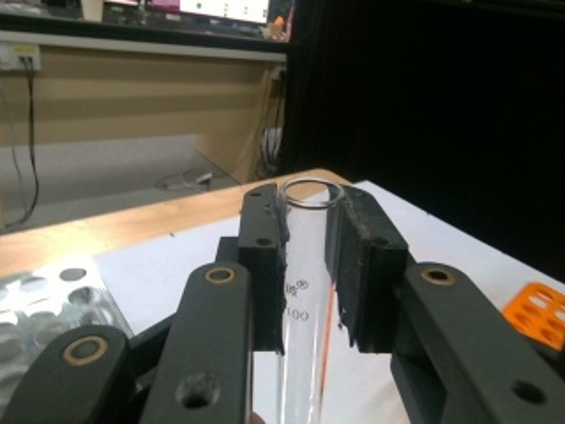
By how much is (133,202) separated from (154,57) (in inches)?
26.33

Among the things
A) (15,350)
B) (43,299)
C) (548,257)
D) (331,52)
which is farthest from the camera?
(331,52)

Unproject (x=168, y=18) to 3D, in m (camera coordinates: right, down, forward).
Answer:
(-0.535, -0.908, 1.769)

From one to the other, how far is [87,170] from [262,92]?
1005 millimetres

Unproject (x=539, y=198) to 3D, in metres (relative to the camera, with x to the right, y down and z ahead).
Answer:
(0.687, -0.035, 1.048)

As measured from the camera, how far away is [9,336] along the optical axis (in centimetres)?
20.6

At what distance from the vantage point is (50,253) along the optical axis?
405 millimetres

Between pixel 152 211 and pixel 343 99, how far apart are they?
1.14 metres

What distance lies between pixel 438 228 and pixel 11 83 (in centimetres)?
137.8

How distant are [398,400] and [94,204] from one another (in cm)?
170.2

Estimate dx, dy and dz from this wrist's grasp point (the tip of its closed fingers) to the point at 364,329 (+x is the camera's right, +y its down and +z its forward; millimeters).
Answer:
(13, 24, -27)

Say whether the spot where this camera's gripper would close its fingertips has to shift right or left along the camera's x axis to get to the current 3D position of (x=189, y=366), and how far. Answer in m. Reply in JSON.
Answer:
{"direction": "left", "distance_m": 0.018}

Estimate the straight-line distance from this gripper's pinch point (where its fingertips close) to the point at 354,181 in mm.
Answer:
1466

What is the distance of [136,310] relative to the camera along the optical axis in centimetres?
33.6

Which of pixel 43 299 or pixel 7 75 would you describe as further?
pixel 7 75

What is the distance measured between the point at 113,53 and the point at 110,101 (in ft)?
0.59

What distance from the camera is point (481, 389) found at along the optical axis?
49mm

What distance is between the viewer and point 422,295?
68 millimetres

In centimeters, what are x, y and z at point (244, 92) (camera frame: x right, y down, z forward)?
(-18.4, -57.5, 184.2)

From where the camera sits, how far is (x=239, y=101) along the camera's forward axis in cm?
184.8

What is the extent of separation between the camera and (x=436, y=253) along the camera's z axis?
1.726 feet

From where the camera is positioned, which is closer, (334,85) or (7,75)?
(7,75)

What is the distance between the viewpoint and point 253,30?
6.617 ft

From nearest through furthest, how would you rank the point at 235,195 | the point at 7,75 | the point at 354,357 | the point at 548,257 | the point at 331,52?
the point at 354,357
the point at 235,195
the point at 548,257
the point at 7,75
the point at 331,52

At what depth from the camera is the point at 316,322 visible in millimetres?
100

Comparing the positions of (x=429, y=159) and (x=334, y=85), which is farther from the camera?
(x=334, y=85)

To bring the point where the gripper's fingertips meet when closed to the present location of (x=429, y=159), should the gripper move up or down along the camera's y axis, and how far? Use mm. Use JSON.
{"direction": "up", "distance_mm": 173}
